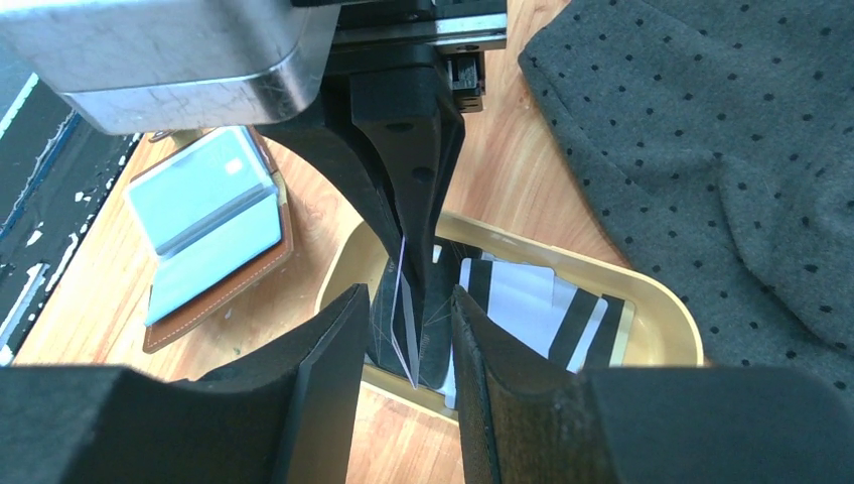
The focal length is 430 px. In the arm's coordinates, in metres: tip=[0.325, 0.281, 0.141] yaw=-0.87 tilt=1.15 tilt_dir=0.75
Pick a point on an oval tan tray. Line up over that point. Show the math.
Oval tan tray: pixel (666, 345)
Going straight down, the gripper lands at: (433, 324)
Error right in the picture ≈ 0.127 m
Error up in the picture ≈ -0.013 m
Picture right, in the arm's axes = (cos(yaw), sin(yaw)) = (cos(-0.87), sin(-0.87)) = (0.645, -0.764)
Picture up, in the arm's axes = (-sin(yaw), cos(yaw)) = (0.764, 0.645)
Move = error right · picture right + error up · picture up = 0.127 · (0.645, -0.764) + (-0.013) · (0.764, 0.645) = (0.072, -0.105) m
Target = tip + move = (0.325, 0.281) + (0.072, -0.105) = (0.397, 0.176) m
Length of the move = √(0.072² + (-0.105)²) = 0.127 m
Already lined up (within 0.02 m)? 0.127 ≥ 0.02, so no
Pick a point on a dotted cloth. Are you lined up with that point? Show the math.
Dotted cloth: pixel (692, 91)
Going straight down, the gripper lands at: (433, 324)
Error right in the picture ≈ 0.156 m
Error up in the picture ≈ 0.134 m
Picture right, in the arm's axes = (cos(yaw), sin(yaw)) = (cos(-0.87), sin(-0.87)) = (0.645, -0.764)
Picture up, in the arm's axes = (-sin(yaw), cos(yaw)) = (0.764, 0.645)
Move = error right · picture right + error up · picture up = 0.156 · (0.645, -0.764) + 0.134 · (0.764, 0.645) = (0.203, -0.033) m
Target = tip + move = (0.325, 0.281) + (0.203, -0.033) = (0.528, 0.248) m
Length of the move = √(0.203² + (-0.033)²) = 0.206 m
Lined up (within 0.02 m)? 0.206 ≥ 0.02, so no
